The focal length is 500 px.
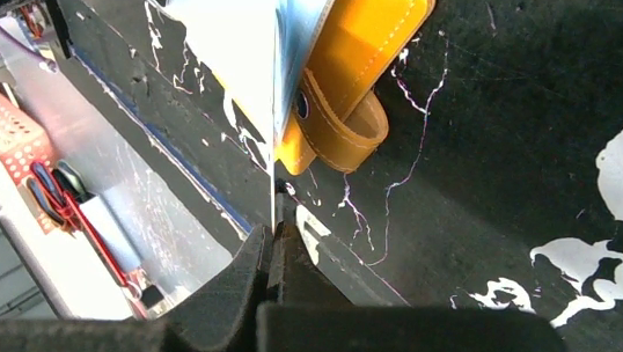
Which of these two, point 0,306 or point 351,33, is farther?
point 0,306

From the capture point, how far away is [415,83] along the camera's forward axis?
0.461 feet

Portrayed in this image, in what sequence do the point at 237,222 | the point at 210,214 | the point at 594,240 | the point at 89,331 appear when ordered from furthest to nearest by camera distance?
the point at 210,214, the point at 237,222, the point at 594,240, the point at 89,331

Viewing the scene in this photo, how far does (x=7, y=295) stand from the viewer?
7.344ft

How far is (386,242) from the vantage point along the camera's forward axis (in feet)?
0.63

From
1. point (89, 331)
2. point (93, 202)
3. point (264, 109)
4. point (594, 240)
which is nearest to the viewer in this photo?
point (89, 331)

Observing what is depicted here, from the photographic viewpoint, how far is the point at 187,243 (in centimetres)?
43.9

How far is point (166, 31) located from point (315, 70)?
0.386ft

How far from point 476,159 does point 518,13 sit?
42 mm

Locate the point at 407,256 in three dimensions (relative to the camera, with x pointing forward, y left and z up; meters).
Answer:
(0.188, -0.035, -0.030)

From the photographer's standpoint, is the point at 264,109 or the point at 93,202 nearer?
the point at 264,109

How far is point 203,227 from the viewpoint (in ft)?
1.20

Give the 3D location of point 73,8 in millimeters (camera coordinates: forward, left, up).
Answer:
(350, 169, 119)

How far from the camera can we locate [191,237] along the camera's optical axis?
0.41 m

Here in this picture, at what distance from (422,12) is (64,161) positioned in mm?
756

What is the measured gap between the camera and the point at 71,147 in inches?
25.58

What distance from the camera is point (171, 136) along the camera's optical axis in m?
0.33

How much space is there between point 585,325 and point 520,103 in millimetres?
67

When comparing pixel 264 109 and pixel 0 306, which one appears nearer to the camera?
pixel 264 109

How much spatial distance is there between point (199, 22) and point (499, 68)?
0.12 m

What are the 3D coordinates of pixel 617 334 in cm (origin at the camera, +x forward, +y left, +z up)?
(13.2, -8.0, -4.1)

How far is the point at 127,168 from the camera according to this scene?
0.46 m

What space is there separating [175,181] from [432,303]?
0.23 metres
